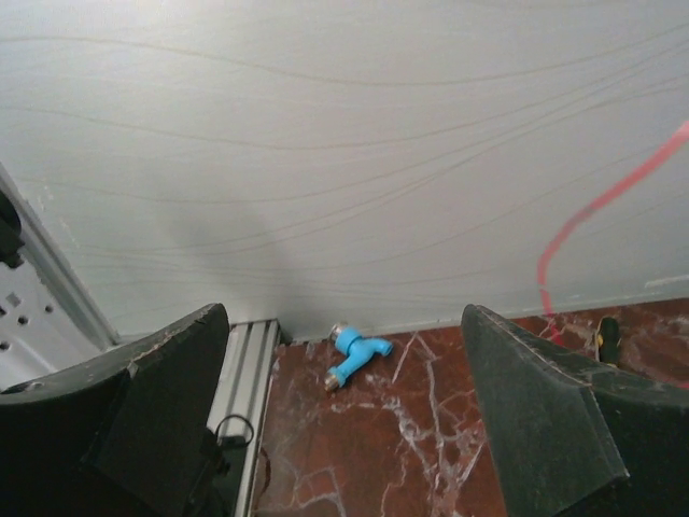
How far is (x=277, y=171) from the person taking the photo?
542 mm

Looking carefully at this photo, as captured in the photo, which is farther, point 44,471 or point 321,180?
point 321,180

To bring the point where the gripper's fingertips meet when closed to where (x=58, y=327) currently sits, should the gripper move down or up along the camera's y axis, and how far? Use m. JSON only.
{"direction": "down", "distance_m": 0.030}

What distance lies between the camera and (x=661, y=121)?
506mm

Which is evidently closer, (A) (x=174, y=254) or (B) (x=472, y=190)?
(B) (x=472, y=190)

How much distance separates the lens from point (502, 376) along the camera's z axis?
0.111 meters

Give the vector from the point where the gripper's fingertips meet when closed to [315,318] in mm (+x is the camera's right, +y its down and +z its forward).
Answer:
(-45, 74, 539)

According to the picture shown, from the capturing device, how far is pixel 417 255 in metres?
0.618

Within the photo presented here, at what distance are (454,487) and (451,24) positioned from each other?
1.602 ft

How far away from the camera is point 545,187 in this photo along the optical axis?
555mm

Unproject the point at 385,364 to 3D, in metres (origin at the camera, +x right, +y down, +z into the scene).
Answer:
(0.053, 0.142, 0.584)

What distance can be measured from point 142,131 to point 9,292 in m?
0.300

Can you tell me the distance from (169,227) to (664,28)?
0.640 meters

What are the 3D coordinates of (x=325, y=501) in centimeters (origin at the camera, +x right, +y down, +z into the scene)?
(-2.3, 25.5, 44.6)

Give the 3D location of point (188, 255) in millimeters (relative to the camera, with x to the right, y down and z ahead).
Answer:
(-232, -9, 619)

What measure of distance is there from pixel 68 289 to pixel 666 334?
85.2 centimetres

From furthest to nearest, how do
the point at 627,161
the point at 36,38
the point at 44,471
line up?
1. the point at 627,161
2. the point at 36,38
3. the point at 44,471

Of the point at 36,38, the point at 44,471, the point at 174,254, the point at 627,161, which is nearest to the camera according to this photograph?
the point at 44,471

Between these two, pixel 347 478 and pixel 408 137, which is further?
pixel 408 137

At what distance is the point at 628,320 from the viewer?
575mm

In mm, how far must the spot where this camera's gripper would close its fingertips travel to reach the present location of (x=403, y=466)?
383

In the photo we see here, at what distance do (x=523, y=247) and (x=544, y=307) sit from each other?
101 millimetres

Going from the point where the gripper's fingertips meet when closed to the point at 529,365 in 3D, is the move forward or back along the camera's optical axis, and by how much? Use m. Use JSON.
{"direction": "back", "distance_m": 0.055}

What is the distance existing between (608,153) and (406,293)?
0.329 meters

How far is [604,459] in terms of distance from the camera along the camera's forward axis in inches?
2.63

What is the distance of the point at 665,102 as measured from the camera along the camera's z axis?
1.619ft

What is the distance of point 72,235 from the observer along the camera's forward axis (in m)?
0.603
